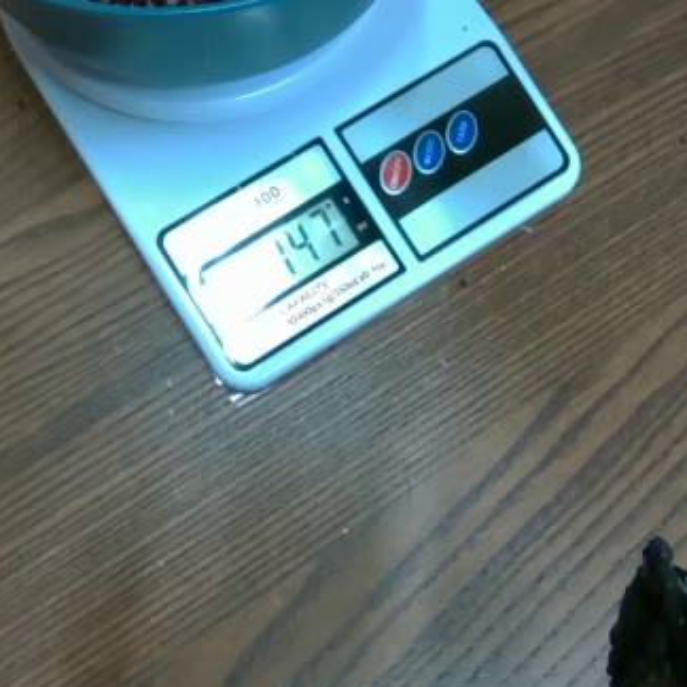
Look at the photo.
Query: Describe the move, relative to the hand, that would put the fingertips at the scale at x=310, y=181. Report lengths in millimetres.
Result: 2 mm to the right, 20 mm up and 169 mm forward.
